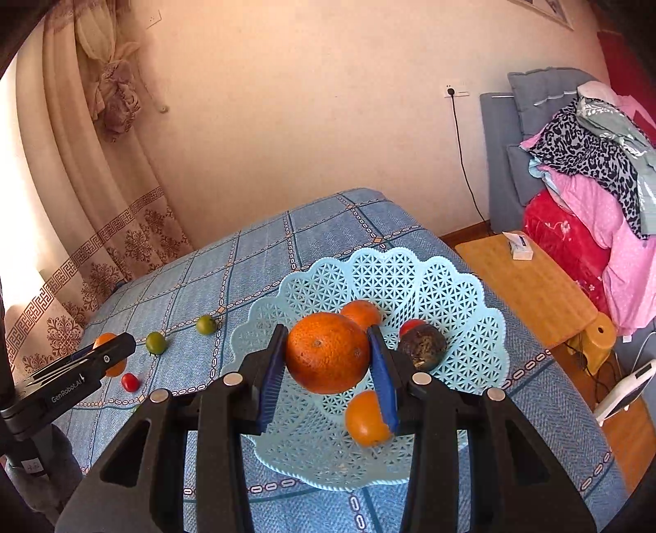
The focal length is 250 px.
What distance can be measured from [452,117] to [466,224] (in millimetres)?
665

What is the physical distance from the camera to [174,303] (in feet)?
1.331

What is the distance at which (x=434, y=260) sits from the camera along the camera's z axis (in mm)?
217

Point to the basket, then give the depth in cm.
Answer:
[471,295], 18.1 cm

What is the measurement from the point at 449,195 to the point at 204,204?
4.316 feet

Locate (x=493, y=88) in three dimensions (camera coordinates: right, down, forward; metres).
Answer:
(0.954, -1.027, 0.909)

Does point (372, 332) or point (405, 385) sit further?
point (372, 332)

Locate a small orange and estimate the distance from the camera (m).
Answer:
(365, 417), 0.143 m

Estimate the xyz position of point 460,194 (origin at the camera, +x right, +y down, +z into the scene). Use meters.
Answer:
(0.787, -0.435, 1.271)

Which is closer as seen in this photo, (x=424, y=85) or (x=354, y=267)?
(x=354, y=267)

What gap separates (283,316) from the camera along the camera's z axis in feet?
0.814

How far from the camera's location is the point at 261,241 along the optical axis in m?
0.498

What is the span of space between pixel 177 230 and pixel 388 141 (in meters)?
1.125

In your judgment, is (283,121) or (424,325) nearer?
(424,325)

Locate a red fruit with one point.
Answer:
(411, 325)

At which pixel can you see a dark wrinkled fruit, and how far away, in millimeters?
[422,346], 173 millimeters

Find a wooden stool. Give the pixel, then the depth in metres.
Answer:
(528, 287), 0.681 metres

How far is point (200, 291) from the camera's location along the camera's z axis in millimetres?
414

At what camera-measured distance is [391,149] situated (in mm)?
1102

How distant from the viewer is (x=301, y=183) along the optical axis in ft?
3.749

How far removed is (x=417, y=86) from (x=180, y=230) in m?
1.379

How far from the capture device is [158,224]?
1032 millimetres
